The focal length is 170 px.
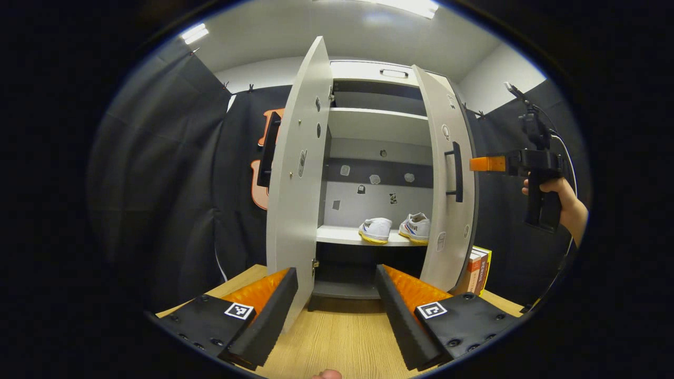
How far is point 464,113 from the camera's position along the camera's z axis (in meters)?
0.373

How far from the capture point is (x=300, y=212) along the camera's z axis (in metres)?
0.304

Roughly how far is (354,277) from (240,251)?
2.549 feet

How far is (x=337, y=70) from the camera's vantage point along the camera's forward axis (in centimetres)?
50.2

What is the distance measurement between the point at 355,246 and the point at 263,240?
21.95 inches

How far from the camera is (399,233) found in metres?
0.532

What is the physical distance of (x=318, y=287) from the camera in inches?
18.08

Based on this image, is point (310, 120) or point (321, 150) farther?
point (321, 150)

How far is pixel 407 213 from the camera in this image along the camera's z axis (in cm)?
70.3

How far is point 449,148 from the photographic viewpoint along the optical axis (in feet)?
0.930

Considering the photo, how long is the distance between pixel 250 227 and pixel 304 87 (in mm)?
939

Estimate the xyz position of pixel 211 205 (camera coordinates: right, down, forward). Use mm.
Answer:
(-740, 88, 804)

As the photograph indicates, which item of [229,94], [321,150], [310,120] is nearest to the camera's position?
[310,120]

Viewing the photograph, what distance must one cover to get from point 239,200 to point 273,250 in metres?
0.892

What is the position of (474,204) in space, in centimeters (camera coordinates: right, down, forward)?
(39.0, 3.8, 35.8)

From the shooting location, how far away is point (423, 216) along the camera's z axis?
446 millimetres

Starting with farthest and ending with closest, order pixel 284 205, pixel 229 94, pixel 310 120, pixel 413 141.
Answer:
pixel 229 94 > pixel 413 141 > pixel 310 120 > pixel 284 205

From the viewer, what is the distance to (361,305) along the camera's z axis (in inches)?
19.63

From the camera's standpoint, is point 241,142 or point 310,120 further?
point 241,142

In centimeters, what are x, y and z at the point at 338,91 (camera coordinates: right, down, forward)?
(1.1, -49.0, 59.7)

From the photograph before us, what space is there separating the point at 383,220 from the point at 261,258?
86.3 centimetres

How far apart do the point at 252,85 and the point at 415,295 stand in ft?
5.296

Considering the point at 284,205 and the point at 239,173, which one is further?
the point at 239,173
